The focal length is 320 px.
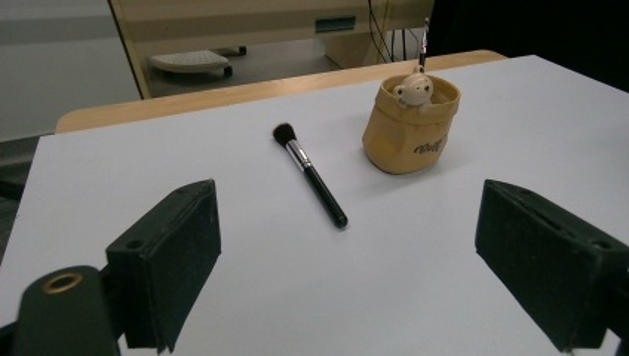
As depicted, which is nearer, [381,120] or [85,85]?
[381,120]

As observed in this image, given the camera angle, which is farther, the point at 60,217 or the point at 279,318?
the point at 60,217

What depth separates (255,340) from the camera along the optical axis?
7.84 inches

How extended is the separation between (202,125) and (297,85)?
195 millimetres

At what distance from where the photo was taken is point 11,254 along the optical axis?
238mm

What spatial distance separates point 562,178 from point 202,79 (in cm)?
186.8

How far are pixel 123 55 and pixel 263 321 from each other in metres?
1.337

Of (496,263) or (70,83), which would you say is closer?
(496,263)

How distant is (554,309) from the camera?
7.1 cm

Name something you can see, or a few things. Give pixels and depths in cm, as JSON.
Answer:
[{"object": "tan sack-shaped holder", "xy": [410, 128], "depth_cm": 29.1}, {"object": "black makeup brush", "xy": [309, 174], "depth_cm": 30.8}]

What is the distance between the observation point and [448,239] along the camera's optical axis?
0.267 metres

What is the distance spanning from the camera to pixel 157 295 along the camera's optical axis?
6.5cm

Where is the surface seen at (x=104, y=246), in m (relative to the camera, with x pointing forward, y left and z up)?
(0.247, 0.163, -0.053)

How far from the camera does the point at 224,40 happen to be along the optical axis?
138.4cm

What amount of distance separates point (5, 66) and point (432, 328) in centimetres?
144.3

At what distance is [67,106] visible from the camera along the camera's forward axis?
3.929ft

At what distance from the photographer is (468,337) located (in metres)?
0.205

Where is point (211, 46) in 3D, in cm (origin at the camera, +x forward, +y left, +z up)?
(137.9, 44.7, 56.4)
